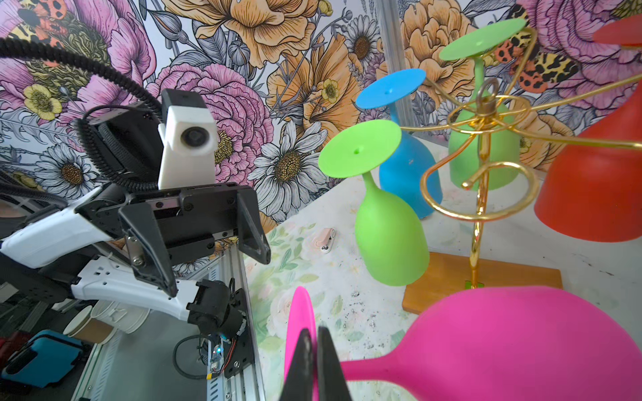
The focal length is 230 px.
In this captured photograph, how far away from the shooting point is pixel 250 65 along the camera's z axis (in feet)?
1.915

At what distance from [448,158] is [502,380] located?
0.133 meters

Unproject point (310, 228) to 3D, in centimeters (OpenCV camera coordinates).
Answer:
(-1.1, 4.7, 68.4)

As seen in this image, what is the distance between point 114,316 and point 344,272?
0.714m

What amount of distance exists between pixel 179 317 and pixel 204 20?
60.4cm

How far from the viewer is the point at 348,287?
1.647 feet

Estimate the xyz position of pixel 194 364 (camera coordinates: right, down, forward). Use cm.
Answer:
(-28.7, 33.9, 53.6)

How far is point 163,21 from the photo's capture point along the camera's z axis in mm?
489

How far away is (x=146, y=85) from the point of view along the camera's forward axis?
20.78 inches

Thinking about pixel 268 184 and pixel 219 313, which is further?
pixel 268 184

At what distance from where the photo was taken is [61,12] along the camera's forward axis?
43.6cm

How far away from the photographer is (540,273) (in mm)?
354

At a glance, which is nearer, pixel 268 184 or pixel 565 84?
pixel 565 84

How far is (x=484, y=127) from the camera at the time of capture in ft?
0.623

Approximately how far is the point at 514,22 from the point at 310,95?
51.5 centimetres

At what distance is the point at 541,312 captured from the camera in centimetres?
11.7

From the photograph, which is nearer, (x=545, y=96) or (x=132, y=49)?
(x=545, y=96)
